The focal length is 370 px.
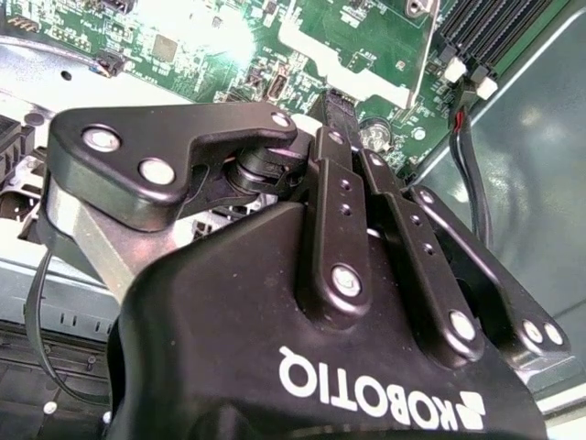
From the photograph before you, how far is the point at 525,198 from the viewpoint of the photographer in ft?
0.519

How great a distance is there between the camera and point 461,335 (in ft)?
0.209

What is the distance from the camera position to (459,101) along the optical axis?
182 mm

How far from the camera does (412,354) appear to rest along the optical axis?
6.5 cm

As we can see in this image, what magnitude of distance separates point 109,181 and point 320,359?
0.047 meters

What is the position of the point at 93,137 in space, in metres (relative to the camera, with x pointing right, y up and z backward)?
(-0.037, 0.015, -0.067)

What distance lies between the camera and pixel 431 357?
0.213ft

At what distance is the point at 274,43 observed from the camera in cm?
18.1

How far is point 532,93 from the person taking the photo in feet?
0.571

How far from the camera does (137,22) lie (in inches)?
6.84

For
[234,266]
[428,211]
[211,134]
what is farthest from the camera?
[428,211]

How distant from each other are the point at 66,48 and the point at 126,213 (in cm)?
16.6

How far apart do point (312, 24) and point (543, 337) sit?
16.0 cm

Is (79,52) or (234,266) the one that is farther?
(79,52)

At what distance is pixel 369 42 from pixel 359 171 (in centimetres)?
10.2

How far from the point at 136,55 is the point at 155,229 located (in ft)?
0.499

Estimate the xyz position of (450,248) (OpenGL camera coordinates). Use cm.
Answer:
(4.4, -0.8, -10.2)

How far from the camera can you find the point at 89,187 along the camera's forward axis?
0.215ft

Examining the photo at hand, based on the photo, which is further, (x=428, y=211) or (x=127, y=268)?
(x=428, y=211)

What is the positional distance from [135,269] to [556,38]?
0.211 meters

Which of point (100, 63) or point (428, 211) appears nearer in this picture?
point (428, 211)

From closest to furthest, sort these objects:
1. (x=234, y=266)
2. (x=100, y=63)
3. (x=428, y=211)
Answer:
1. (x=234, y=266)
2. (x=428, y=211)
3. (x=100, y=63)

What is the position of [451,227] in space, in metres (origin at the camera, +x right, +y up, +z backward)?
(0.045, -0.002, -0.103)
